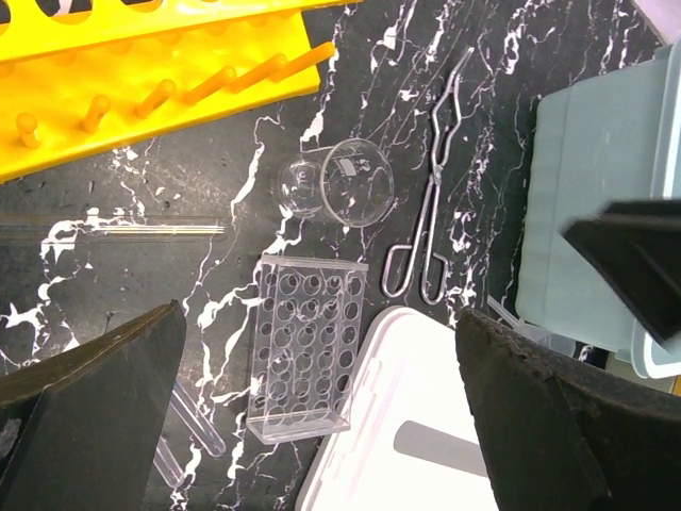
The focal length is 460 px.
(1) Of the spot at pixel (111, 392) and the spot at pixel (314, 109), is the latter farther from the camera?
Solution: yes
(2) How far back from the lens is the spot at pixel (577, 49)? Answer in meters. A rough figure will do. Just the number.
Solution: 0.54
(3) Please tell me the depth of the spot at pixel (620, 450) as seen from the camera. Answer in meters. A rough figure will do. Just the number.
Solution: 0.07
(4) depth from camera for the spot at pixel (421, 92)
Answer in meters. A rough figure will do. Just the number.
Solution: 0.41
